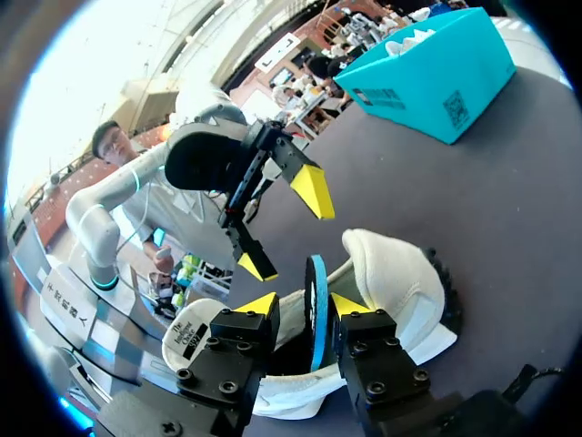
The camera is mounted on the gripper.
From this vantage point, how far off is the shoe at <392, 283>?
approximately 8.1cm
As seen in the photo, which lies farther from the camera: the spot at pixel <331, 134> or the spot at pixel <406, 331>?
the spot at pixel <331, 134>
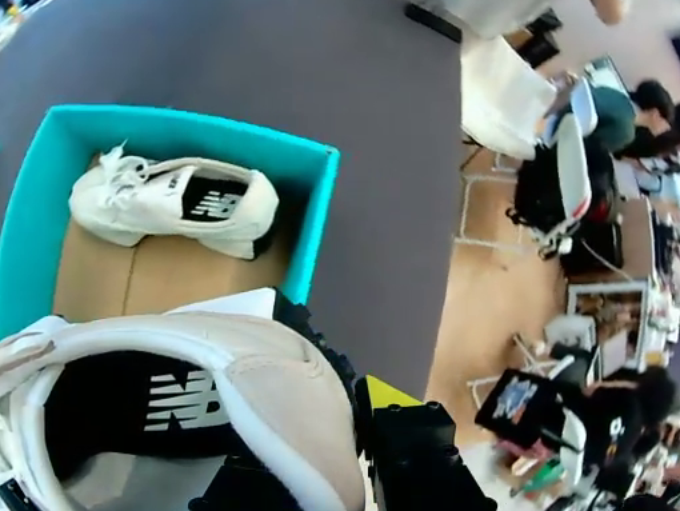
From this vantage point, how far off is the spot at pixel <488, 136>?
approximately 100.8cm
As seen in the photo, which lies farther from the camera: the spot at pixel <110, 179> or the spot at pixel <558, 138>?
the spot at pixel <558, 138>
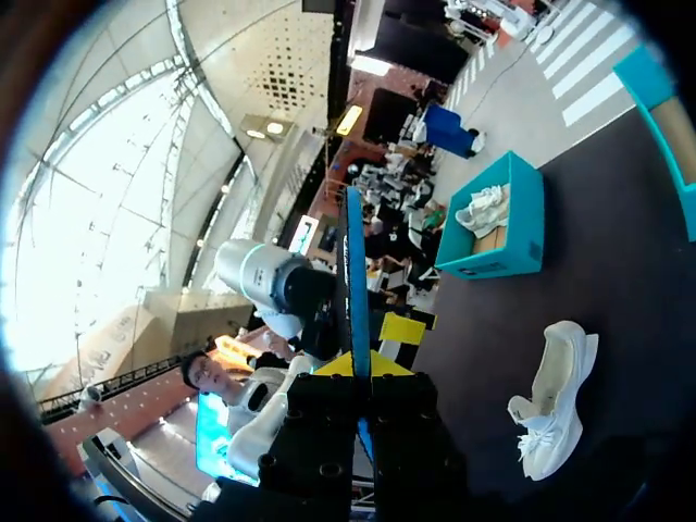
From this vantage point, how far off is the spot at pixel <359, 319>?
approximately 9.4cm
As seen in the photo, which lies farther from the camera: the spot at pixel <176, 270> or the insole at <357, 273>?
the spot at pixel <176, 270>
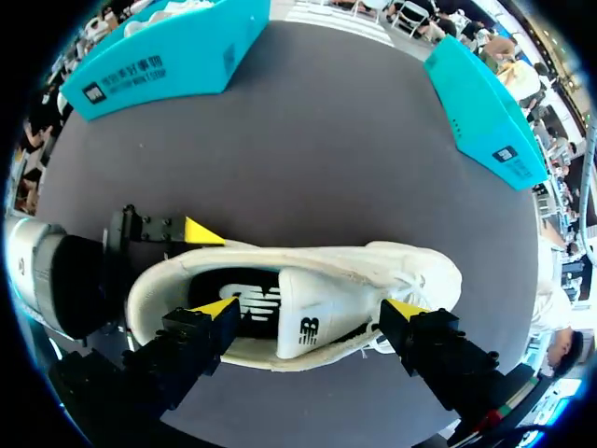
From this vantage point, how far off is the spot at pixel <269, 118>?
approximately 21.1cm
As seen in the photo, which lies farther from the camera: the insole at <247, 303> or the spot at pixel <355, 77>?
the spot at pixel <355, 77>
